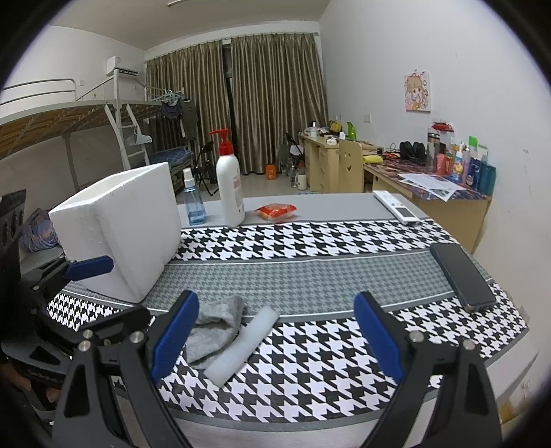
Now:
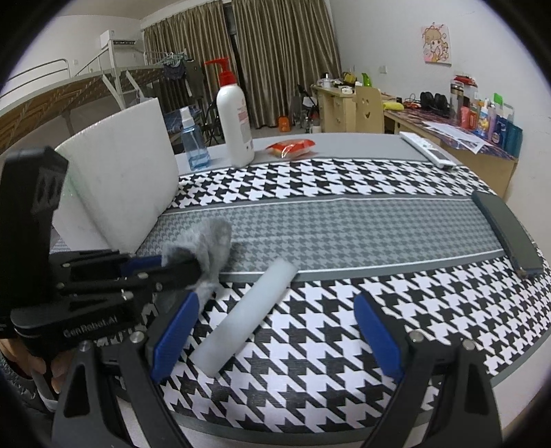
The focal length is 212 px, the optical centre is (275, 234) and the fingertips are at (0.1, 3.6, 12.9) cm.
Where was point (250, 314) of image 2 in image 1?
[245, 344]
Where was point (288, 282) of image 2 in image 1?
[272, 323]
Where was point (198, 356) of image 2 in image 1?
[210, 372]
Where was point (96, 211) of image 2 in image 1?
[120, 258]
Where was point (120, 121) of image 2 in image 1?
[138, 182]
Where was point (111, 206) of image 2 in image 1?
[131, 255]
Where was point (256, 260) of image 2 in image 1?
[247, 307]
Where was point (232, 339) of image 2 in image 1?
[234, 361]
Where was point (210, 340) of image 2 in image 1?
[218, 360]
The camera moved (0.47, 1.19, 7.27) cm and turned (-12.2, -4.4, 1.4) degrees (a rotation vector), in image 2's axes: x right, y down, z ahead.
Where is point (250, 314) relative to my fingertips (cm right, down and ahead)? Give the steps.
Match in image 1: (245, 344)
Lens distortion: too large to triangulate
Depth ≈ 13.7 cm
Right of the camera ≈ -1.8 cm
Down from the camera ≈ 5.5 cm
Offset = (right, down, depth) - fingertips = (-1.8, 5.5, 13.7) - (0.1, 3.6, 12.9) = (-1.9, 1.9, 0.8) cm
Between the fingers? no
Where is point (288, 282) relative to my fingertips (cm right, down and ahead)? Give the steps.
Match in image 1: (272, 323)
Lens distortion: small
Corrected for the turn = (272, 323) rotated by (12.2, 4.4, -1.4) degrees = (290, 274)
Shift in y = 274 - 282 = -8 px, too small to triangulate
Depth ≈ 16.0 cm
Right of the camera = (x - centre x) * depth / focal length = (288 - 275) * 16.0 / 212 = 1.0 cm
Down from the camera = (y - centre y) * depth / focal length = (282 - 234) * 16.0 / 212 = 3.6 cm
Offset = (right, down, depth) - fingertips = (1.0, 3.6, 16.0) - (0.1, 3.6, 12.9) = (0.9, 0.0, 3.1) cm
Between the fingers? no
